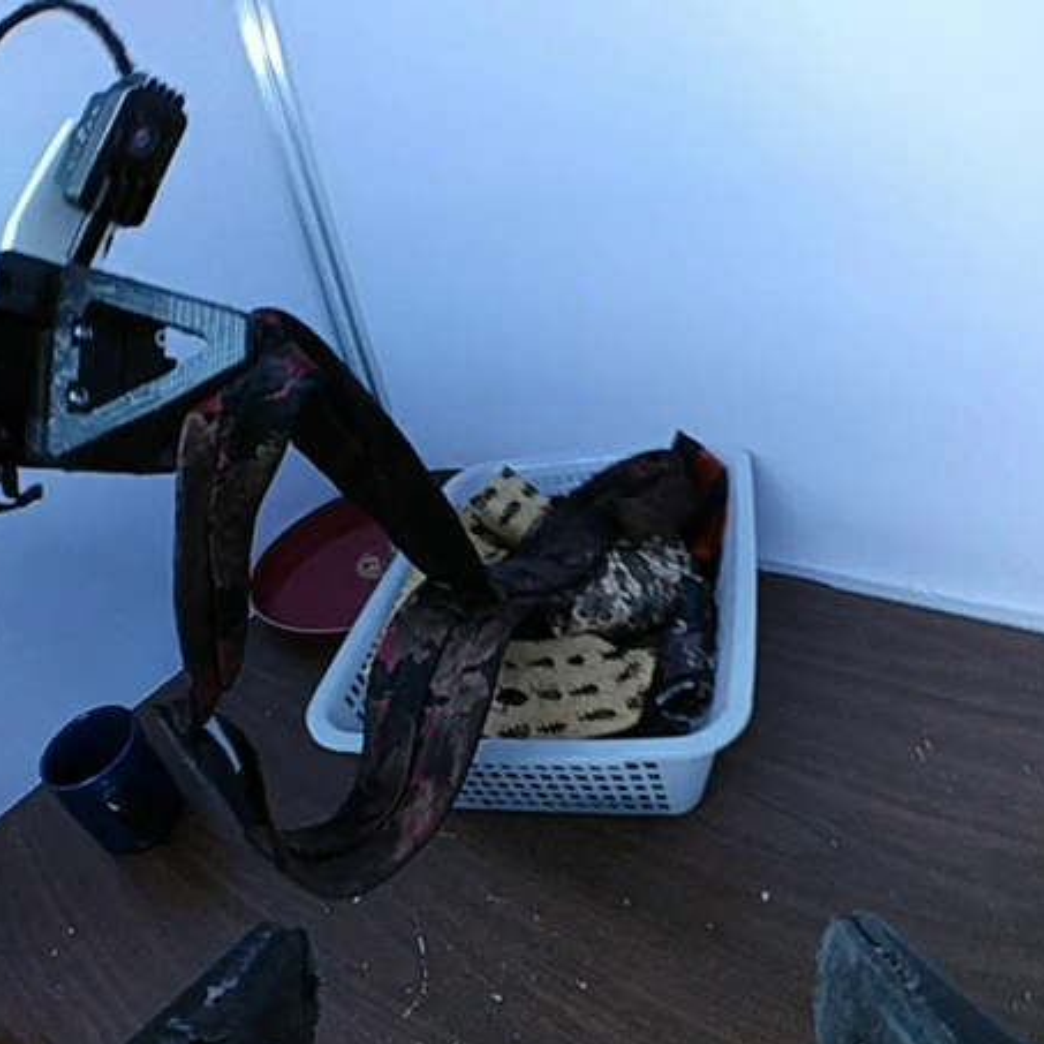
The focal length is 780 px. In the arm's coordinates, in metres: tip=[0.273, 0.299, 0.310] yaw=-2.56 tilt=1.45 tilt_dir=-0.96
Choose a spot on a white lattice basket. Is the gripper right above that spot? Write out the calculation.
White lattice basket: at (563, 773)
Going straight down, the gripper lands: below the image
Gap right in the image ≈ -0.044 m
Gap up in the image ≈ 0.253 m
Image right, in the arm's axes = (cos(yaw), sin(yaw)) = (cos(-2.56), sin(-2.56)) = (-0.836, -0.549)
Image up, in the arm's axes = (-sin(yaw), cos(yaw)) = (0.549, -0.836)
Move = gap right · image right + gap up · image up = -0.044 · (-0.836, -0.549) + 0.253 · (0.549, -0.836) = (0.176, -0.187) m
Goal = tip + move = (0.273, 0.299) + (0.176, -0.187) = (0.449, 0.112) m
Distance to move = √(0.176² + (-0.187)²) = 0.257 m
Lined up (within 0.02 m)? 0.257 ≥ 0.02, so no
